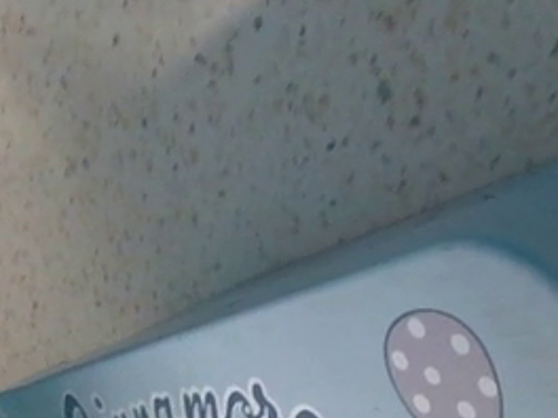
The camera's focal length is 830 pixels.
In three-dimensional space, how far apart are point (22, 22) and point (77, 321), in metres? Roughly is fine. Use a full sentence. distance from point (22, 22) to point (77, 321) is roughly 0.11 meters
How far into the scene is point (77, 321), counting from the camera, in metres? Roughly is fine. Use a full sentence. The image puts point (77, 321) at a depth of 0.33 meters.
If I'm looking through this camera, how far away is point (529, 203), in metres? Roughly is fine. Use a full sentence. In this image, the depth of point (529, 203) is roughly 0.09 meters.
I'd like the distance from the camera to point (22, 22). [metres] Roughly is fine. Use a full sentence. The camera sees point (22, 22) at a depth of 0.28 meters.
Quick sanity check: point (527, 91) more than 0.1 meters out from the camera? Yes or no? Yes
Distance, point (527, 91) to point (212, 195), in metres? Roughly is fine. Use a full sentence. Point (527, 91) and point (212, 195) sit about 0.11 meters from each other.
